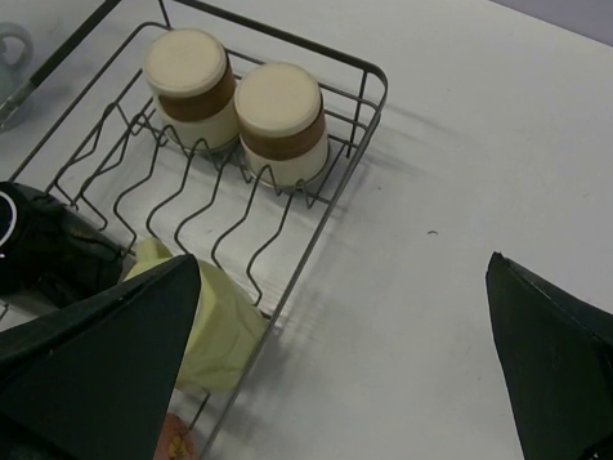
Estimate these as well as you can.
Operator: Which is the more faraway one, point <535, 230> or point <16, 451>?
Robot: Point <535, 230> is the farther one.
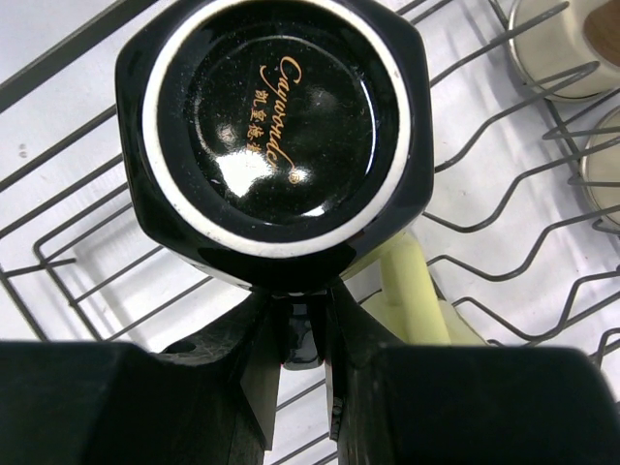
Operator: Which is the more faraway one, point <223, 259> or point <89, 53>?
Robot: Point <89, 53> is the farther one.
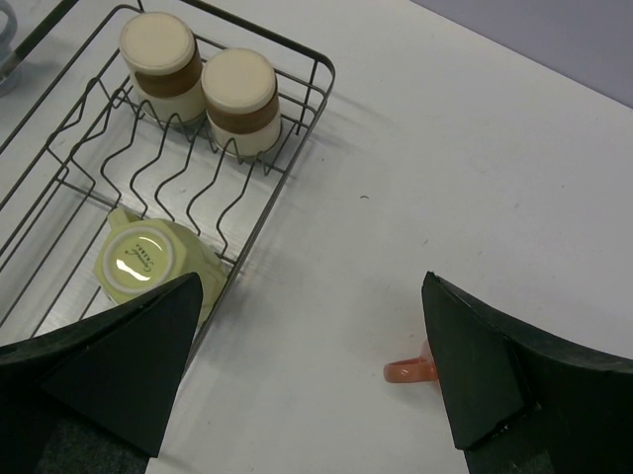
Operator: Which is the more faraway one, point <330, 42> or point <179, 317>?
Robot: Point <330, 42> is the farther one.
